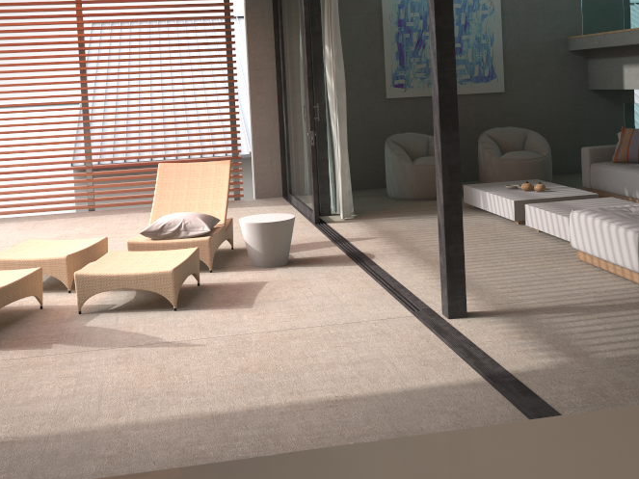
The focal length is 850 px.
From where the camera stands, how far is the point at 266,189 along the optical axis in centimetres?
1147

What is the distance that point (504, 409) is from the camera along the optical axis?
3.96 meters

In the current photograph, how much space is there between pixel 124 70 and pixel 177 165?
952 centimetres

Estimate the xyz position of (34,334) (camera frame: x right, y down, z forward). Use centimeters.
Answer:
(-181, 59, 559)

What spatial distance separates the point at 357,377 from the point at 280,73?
291 inches

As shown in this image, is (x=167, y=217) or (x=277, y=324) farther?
(x=167, y=217)

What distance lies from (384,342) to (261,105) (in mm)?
6775

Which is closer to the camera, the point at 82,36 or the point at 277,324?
the point at 277,324

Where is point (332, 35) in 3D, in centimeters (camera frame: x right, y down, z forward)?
(13, -220, 904)

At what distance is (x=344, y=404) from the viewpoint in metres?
4.14

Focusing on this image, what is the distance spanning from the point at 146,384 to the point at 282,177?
709cm

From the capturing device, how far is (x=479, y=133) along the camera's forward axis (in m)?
11.9

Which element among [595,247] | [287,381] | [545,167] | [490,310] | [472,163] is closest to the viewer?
[287,381]

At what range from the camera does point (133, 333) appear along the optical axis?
549 cm

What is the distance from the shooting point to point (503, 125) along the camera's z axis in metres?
11.9

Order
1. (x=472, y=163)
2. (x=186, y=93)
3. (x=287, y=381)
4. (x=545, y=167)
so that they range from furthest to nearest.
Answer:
1. (x=186, y=93)
2. (x=472, y=163)
3. (x=545, y=167)
4. (x=287, y=381)

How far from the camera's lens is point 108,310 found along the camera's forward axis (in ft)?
20.0

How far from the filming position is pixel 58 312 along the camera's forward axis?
20.0 ft

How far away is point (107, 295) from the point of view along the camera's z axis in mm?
6536

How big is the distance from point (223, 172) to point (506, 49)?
5561mm

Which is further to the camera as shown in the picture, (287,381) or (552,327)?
(552,327)

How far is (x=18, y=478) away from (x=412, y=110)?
8.87 meters

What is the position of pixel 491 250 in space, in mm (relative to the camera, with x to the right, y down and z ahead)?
(1456, 87, 7289)
